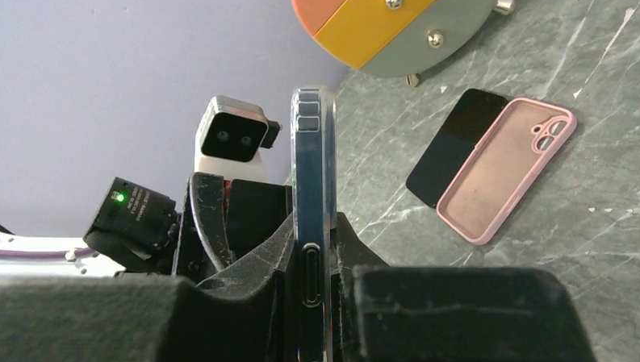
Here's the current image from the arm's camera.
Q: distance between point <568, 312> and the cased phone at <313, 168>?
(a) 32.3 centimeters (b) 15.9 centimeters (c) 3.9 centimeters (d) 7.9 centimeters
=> d
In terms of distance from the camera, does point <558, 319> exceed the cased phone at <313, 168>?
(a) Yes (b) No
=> b
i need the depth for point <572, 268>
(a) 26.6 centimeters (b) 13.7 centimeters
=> a
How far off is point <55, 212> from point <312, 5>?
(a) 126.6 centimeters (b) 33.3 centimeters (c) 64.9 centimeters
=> c
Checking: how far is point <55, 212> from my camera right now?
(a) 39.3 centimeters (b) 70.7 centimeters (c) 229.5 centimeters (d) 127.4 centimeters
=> b
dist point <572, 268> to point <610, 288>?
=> 2.7 centimeters
